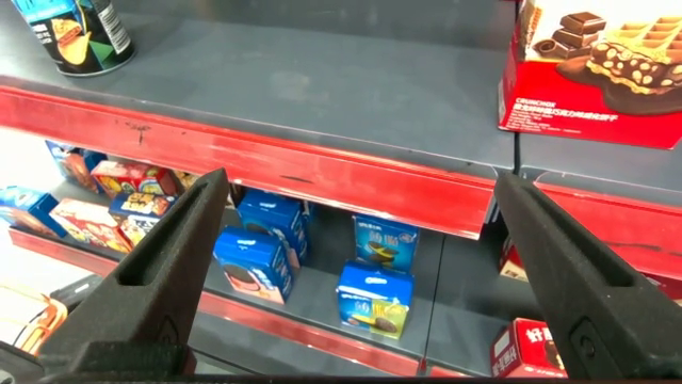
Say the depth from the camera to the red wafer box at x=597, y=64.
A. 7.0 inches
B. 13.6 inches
A
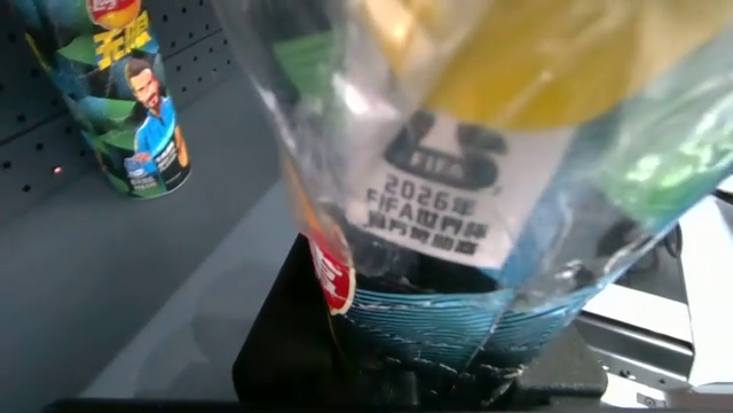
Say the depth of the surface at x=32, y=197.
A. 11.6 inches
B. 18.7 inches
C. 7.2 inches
A
